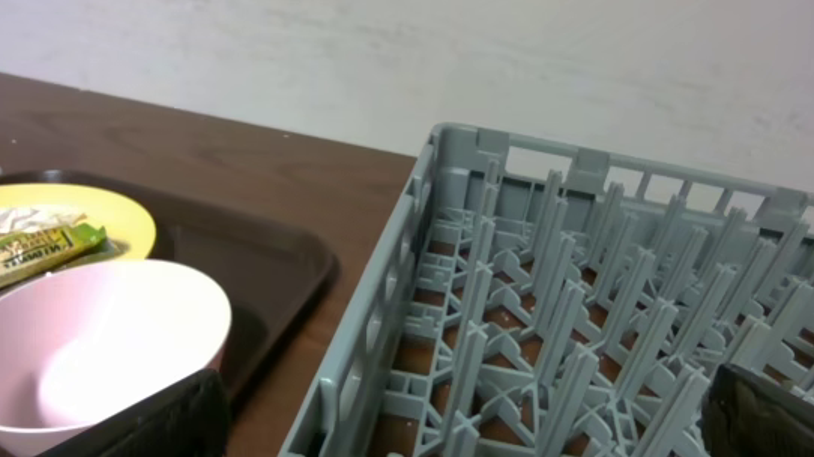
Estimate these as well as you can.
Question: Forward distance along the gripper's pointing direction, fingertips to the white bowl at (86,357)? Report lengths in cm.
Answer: That'd be 14.5cm.

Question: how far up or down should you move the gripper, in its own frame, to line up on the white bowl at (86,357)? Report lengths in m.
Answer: Shift 0.106m down.

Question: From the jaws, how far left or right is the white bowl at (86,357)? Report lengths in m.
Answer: Approximately 0.211m to the left.

